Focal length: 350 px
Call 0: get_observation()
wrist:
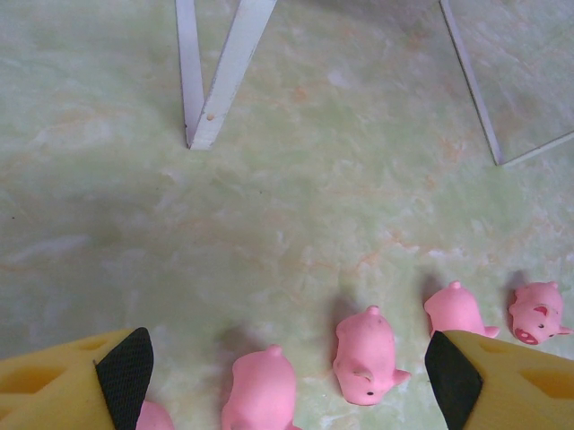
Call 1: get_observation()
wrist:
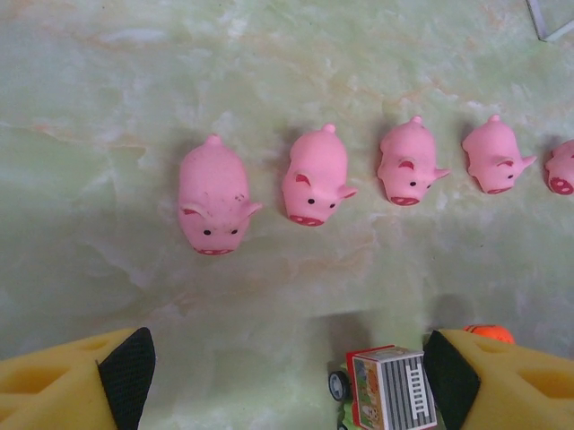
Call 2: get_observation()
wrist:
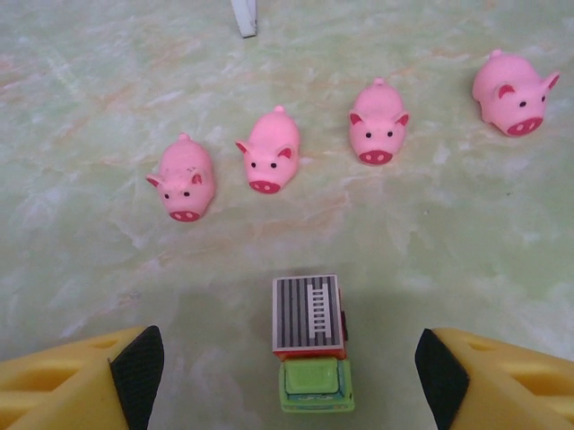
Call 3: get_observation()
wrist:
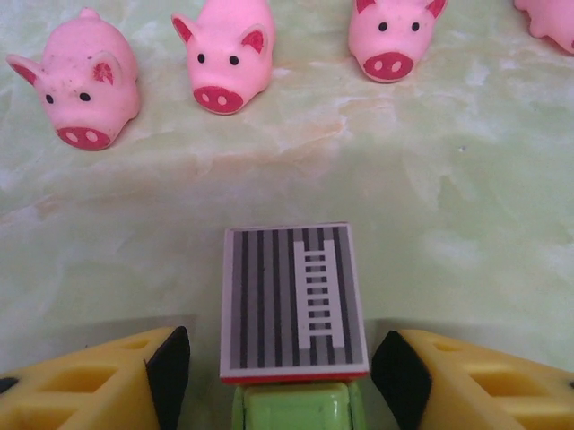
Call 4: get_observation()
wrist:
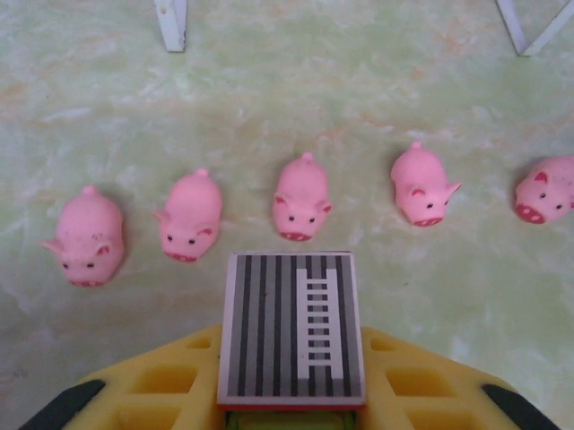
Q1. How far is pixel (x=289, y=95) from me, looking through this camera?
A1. 25.0 centimetres

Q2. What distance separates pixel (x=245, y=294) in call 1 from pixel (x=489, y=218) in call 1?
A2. 17.6 centimetres

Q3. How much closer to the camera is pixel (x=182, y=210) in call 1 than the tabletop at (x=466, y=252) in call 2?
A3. 2.7 centimetres

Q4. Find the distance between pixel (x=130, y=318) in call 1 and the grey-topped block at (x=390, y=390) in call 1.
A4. 10.9 centimetres

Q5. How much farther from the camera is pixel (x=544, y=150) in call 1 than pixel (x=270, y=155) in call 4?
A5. 5.2 centimetres

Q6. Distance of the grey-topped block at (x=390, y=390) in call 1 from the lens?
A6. 13.9 centimetres

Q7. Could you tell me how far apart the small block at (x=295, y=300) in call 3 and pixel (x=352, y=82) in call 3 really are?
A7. 10.4 centimetres

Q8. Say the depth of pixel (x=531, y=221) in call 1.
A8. 25.3 centimetres

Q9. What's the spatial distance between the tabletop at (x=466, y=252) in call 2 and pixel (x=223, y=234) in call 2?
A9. 12.7 centimetres

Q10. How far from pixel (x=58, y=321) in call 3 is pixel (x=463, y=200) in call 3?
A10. 12.9 centimetres

